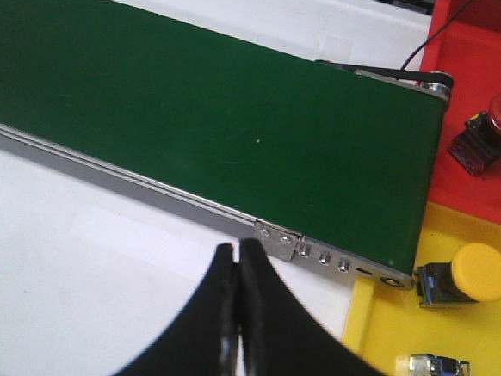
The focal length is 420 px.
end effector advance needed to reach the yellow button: 5.1 in
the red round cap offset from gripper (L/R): right 7.9 in
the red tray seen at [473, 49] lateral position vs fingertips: right 9.8 in
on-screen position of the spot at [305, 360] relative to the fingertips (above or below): below
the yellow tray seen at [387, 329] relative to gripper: right 4.6 in, then down 6.6 in, then forward 6.4 in
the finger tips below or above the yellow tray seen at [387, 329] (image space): above
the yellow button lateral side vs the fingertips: right
